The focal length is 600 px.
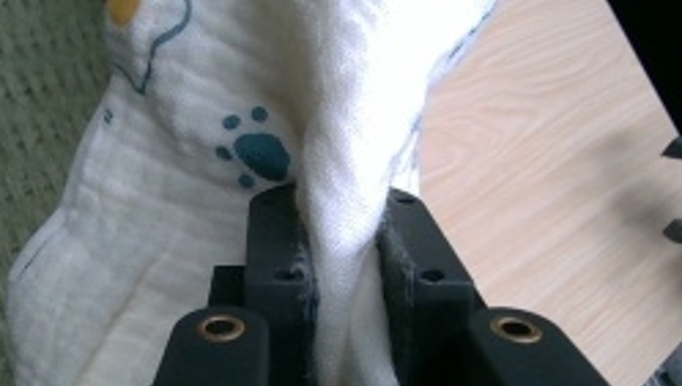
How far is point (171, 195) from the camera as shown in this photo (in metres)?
0.145

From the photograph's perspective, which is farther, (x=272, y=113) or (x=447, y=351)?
(x=272, y=113)

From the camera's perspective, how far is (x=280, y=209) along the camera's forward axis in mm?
109

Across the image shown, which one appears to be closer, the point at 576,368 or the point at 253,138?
the point at 576,368

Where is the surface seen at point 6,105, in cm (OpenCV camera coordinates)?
(-16.9, -4.5, 28.5)

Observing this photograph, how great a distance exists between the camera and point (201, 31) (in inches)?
4.88

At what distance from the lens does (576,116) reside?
58.0 centimetres

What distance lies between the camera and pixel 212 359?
0.066 metres

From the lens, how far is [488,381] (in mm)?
68

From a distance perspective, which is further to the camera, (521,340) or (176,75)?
(176,75)

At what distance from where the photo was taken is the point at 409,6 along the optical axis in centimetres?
9.6

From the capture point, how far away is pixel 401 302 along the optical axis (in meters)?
0.083

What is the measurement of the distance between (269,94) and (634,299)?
20.10 inches

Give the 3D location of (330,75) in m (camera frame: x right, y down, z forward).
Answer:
(-0.002, -0.019, 0.095)

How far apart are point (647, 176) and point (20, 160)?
22.38 inches

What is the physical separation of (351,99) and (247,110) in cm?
3.8
